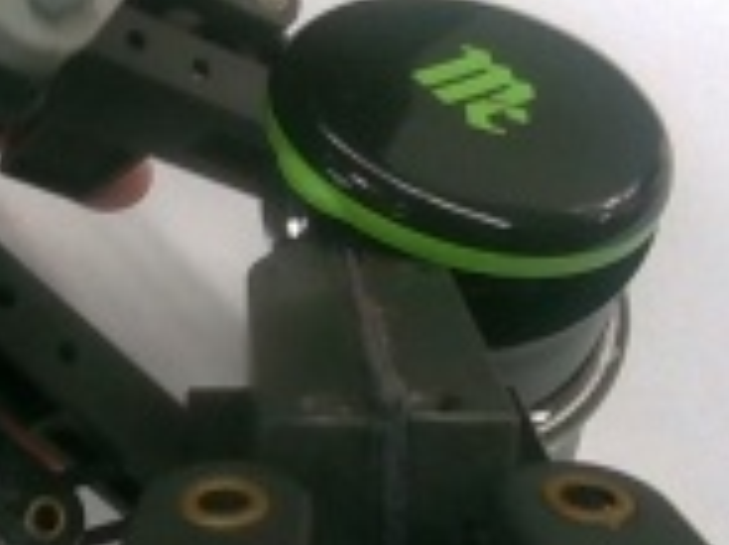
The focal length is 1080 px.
Of pixel (91, 66) and the black lid @ (468, 131), the one with the larger depth is pixel (91, 66).
The distance of pixel (671, 220) from the black lid @ (468, 131) is about 13cm.
In camera coordinates, pixel (498, 413) has a depth of 8cm.
The distance between the lens and pixel (438, 418) is 8cm.
The camera is separated from pixel (61, 418) by 12cm.
The depth of pixel (185, 359) exceeds that of pixel (52, 364) by 10cm.
Pixel (671, 220) has a depth from the camera of 24cm.
